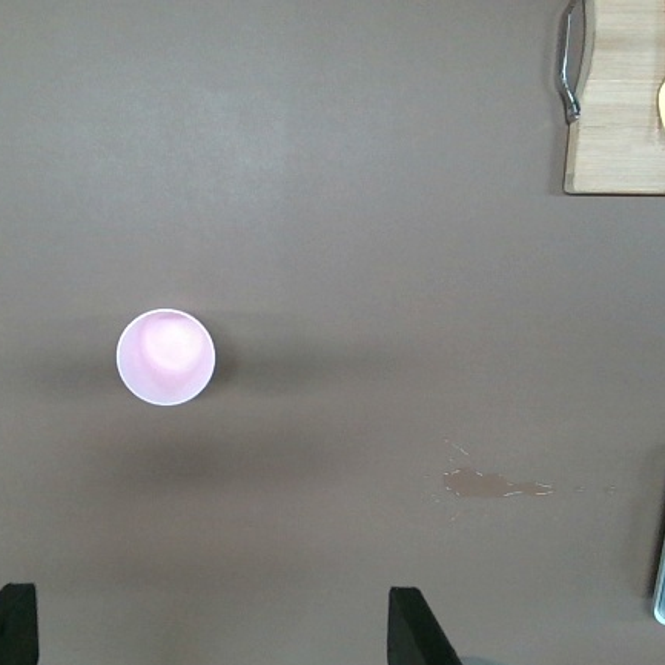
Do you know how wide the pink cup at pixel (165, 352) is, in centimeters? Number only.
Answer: 8.0
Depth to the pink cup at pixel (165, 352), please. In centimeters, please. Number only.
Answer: 53.7
